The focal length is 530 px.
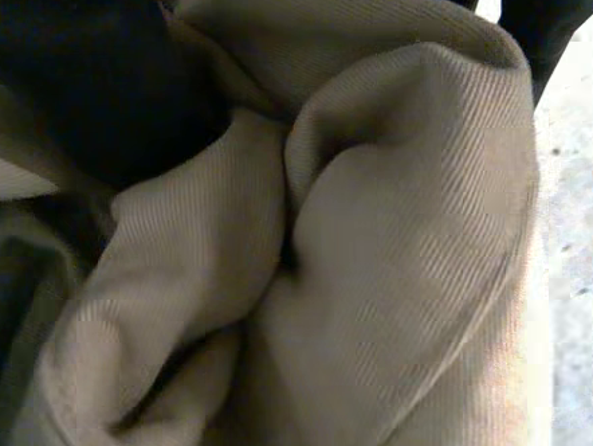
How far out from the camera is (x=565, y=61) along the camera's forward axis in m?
0.563

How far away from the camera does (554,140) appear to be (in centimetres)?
52.7

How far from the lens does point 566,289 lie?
0.475m

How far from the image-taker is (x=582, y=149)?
0.523m

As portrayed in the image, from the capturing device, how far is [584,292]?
1.552 ft

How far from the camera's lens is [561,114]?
0.537 m

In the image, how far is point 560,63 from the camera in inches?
22.12
